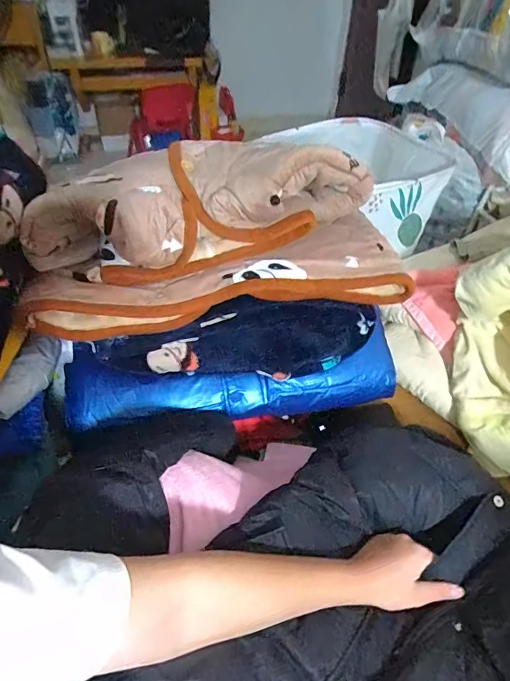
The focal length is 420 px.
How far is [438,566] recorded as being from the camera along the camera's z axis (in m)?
0.468

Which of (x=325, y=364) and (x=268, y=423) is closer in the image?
(x=325, y=364)

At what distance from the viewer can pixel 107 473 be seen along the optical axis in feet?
1.401

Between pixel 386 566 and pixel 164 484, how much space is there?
250 mm

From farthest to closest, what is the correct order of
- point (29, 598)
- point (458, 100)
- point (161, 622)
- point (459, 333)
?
point (458, 100), point (459, 333), point (161, 622), point (29, 598)

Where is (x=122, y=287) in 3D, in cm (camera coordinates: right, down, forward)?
(-15.4, -6.2, 49.0)

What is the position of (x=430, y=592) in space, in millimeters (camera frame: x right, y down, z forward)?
(195, 279, 466)

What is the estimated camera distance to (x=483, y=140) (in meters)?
1.314

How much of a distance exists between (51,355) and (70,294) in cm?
8.5

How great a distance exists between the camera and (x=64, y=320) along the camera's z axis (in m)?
0.467

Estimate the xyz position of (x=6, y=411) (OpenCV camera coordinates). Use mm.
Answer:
(-263, 75, 445)

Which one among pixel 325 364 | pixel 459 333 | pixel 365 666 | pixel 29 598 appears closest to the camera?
pixel 29 598

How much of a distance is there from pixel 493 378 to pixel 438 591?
38.0cm

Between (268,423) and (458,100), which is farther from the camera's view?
(458,100)

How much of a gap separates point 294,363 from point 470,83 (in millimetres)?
1353

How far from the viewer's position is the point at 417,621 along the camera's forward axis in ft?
1.462

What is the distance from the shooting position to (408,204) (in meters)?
0.960

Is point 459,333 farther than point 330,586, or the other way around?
point 459,333

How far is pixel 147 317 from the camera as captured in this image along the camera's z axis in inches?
19.19

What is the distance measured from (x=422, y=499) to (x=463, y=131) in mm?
1344

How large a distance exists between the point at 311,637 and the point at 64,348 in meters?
0.440

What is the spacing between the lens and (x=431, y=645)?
1.400ft

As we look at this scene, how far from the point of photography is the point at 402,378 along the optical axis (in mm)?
813
